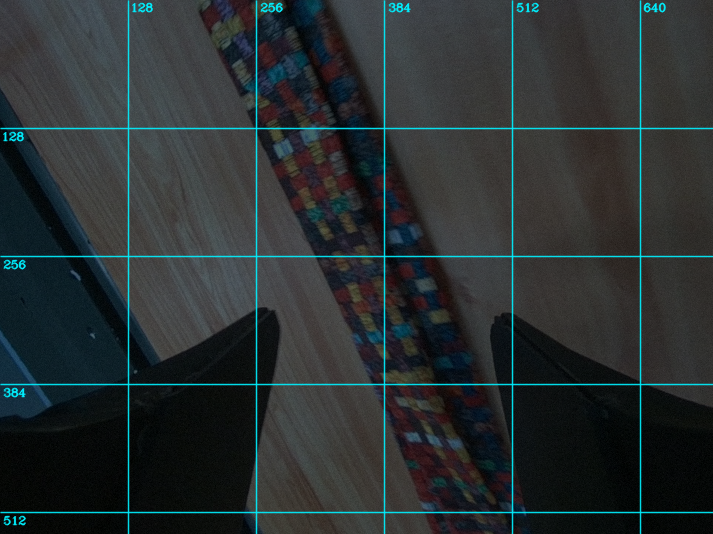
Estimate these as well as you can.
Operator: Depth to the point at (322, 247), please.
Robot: About 20.6 cm.
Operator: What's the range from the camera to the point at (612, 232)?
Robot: Close to 15.6 cm.
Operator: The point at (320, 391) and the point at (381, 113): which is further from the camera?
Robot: That would be the point at (320, 391).
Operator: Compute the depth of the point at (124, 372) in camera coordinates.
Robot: 32.7 cm, roughly.
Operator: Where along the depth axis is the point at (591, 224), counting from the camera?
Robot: 15.8 cm, roughly.
